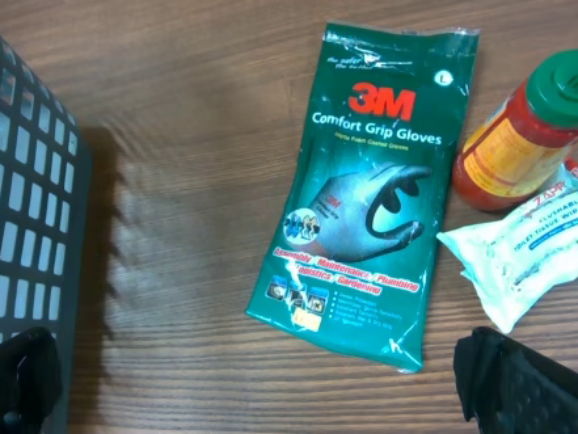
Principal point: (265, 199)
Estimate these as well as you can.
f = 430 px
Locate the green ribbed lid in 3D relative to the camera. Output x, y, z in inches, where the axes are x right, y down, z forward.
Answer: (6.3, -2.3, 8.6)
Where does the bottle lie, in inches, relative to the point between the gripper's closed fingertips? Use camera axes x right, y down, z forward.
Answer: (6.2, -2.5, 6.7)
